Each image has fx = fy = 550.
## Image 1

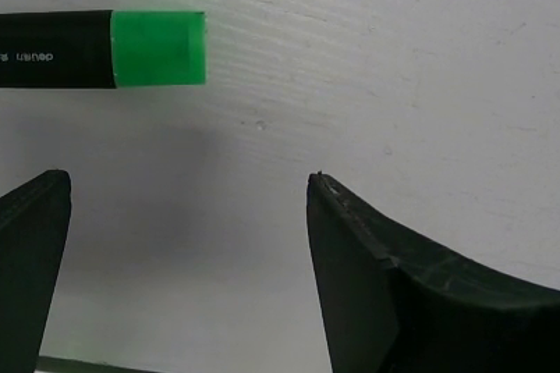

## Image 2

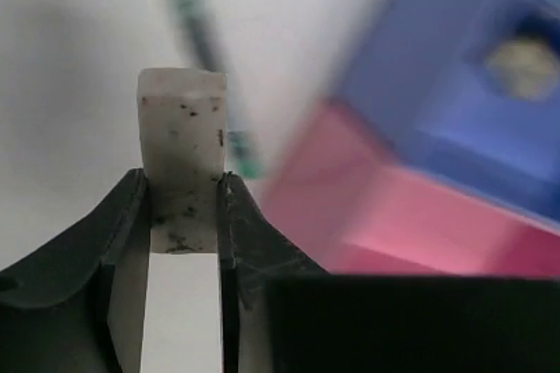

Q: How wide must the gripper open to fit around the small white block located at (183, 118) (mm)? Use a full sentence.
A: The real-world width of the small white block located at (183, 118) is close to 19 millimeters.
